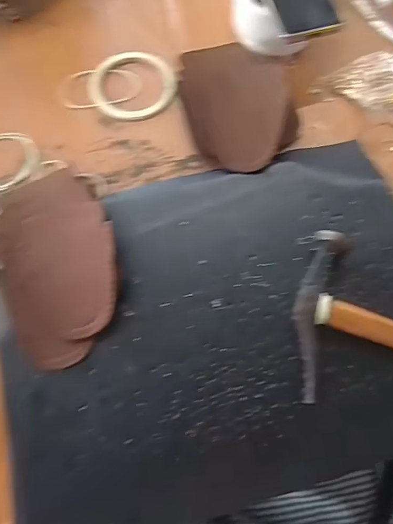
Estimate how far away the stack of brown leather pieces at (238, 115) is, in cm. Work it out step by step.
Opposite edges: (238, 42), (238, 173)
Real size ≈ 14.6 cm
Apparent size = 173 − 42 = 131 px
Focal length ≈ 400 px
Depth = focal length × real size ÷ apparent size = 400 × 14.6 ÷ 131 = 44.6 cm
